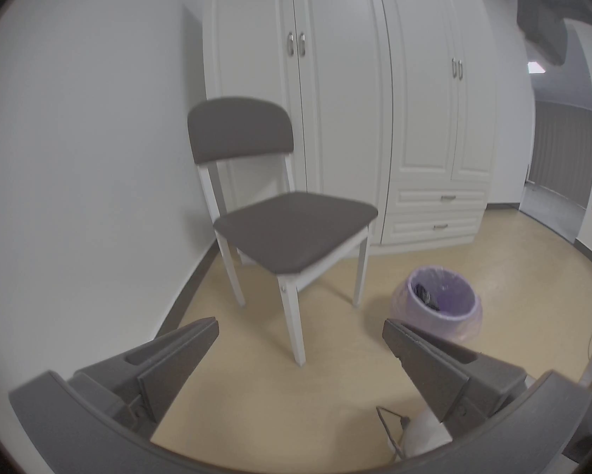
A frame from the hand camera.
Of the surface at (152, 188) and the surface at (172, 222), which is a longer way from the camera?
the surface at (172, 222)

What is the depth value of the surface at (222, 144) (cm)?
49.0 cm

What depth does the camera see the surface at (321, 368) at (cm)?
51.7 cm

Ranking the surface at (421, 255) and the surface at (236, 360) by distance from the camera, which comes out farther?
the surface at (421, 255)

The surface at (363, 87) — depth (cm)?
59.2 cm

